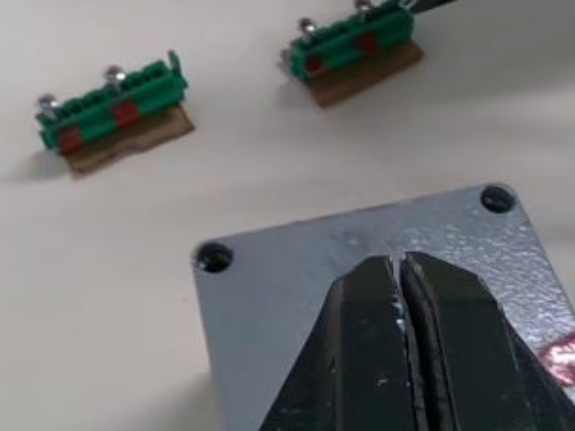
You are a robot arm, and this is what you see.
Checking the point at [369, 288] against the point at [572, 144], the one with less depth is the point at [369, 288].
Of the pair the point at [411, 407] and the point at [212, 284], the one farther out is the point at [212, 284].
The scene depth at the point at [190, 163] is 24 cm.
As the crow flies, the point at [212, 284] to the point at [139, 40] is 15 cm.
In the real scene, the point at [8, 138] and the point at [411, 407] are separated by 22 cm, point to point.
The 3D distance between the point at [369, 288] and the point at [190, 163] comes to 17 cm.
In camera coordinates, the point at [139, 40] has a depth of 27 cm.
